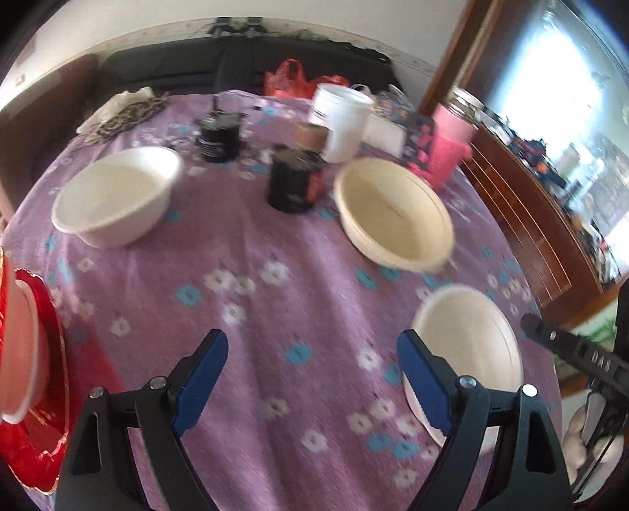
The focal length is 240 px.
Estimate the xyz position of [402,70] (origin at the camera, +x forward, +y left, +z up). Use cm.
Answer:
(115.3, -60.5, 131.3)

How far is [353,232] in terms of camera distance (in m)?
0.225

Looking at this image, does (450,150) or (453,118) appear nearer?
(453,118)

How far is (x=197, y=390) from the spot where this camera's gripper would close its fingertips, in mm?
72

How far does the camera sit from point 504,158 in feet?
2.285

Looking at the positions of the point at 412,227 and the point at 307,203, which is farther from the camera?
the point at 412,227

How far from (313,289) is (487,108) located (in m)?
1.491

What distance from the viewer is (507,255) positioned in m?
0.323

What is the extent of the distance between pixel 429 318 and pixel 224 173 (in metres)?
0.274

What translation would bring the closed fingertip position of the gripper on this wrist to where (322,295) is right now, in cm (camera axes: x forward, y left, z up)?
(8.2, -0.9, 0.9)

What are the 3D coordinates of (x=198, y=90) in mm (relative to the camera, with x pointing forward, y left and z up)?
(908, 596, 912)

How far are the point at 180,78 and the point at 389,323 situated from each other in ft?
4.652

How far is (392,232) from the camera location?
275mm

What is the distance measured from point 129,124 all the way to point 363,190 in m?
0.439

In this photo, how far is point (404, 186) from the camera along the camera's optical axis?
0.276 meters

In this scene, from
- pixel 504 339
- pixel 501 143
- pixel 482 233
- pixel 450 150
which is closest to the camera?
pixel 504 339

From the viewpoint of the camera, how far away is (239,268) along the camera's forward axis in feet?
0.678

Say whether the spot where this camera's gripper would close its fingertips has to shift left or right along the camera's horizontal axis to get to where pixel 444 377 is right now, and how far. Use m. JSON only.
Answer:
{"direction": "right", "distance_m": 0.049}

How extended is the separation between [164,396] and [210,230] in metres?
0.185

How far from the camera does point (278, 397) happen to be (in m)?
0.157

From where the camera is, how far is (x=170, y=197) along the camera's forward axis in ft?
0.763

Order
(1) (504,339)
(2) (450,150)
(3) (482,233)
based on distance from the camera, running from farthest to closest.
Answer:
(3) (482,233)
(2) (450,150)
(1) (504,339)

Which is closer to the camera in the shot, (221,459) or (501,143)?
(221,459)

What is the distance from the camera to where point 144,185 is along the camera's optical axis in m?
0.217

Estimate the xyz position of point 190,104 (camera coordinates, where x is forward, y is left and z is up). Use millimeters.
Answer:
(373, 255, 335)

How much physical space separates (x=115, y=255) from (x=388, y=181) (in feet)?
1.041

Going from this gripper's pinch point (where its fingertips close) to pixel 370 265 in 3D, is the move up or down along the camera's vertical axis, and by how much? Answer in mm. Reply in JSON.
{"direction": "up", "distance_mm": 35}
